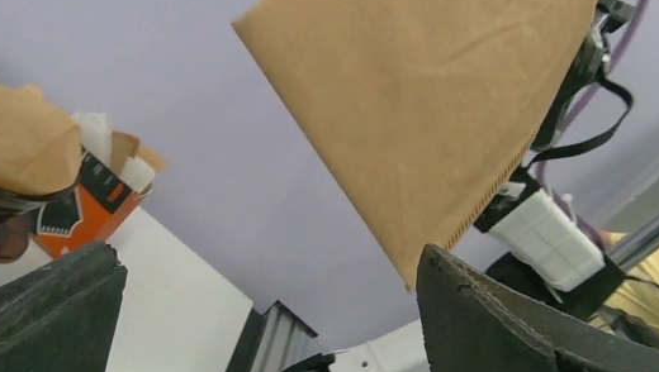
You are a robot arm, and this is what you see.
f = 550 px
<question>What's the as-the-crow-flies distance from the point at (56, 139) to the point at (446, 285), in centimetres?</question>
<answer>They're about 36.8 centimetres apart.</answer>
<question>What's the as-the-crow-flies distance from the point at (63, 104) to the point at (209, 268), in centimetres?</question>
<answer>They're about 35.2 centimetres apart.</answer>
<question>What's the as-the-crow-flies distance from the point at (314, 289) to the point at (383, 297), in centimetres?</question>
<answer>They're about 11.3 centimetres apart.</answer>
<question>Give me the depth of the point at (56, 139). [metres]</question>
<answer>Its depth is about 0.401 metres.</answer>
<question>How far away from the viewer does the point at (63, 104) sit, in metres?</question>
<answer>Looks like 0.846 metres.</answer>
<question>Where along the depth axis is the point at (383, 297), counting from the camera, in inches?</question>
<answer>It's roughly 36.0 inches from the lens.</answer>
